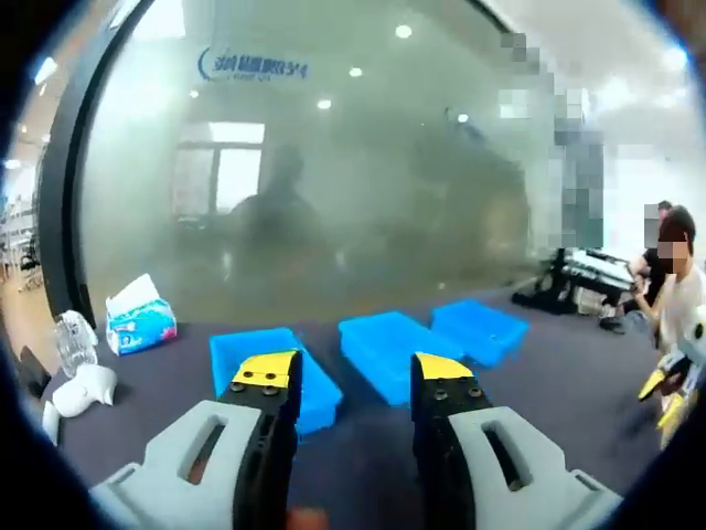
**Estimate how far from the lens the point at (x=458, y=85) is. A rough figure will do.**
555 mm

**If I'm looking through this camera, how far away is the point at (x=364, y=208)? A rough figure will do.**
498 mm

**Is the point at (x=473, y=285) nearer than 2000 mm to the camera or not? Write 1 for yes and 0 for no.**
1

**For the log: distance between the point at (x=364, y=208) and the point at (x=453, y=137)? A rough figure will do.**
364 mm

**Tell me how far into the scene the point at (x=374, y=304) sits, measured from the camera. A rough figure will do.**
559 mm

